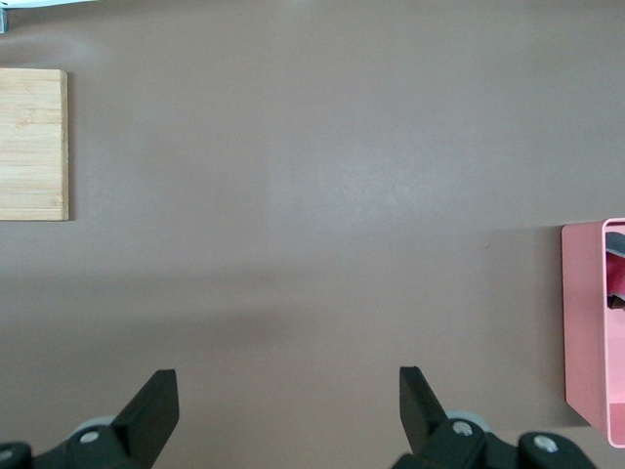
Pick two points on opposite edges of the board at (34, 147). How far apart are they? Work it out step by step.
True size ≈ 23.8 cm
Edge pixels: (34, 69), (34, 220)
Size in pixels = 220 - 69 = 151 px
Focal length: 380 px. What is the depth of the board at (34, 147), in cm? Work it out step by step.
Depth = focal length × true size / size in pixels = 380 × 23.8 / 151 = 59.9 cm
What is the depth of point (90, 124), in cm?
60.9
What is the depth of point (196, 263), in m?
0.616
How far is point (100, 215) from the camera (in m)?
0.613
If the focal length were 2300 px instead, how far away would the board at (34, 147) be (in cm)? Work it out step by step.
Depth = focal length × true size / size in pixels = 2300 × 23.8 / 151 = 362.5 cm
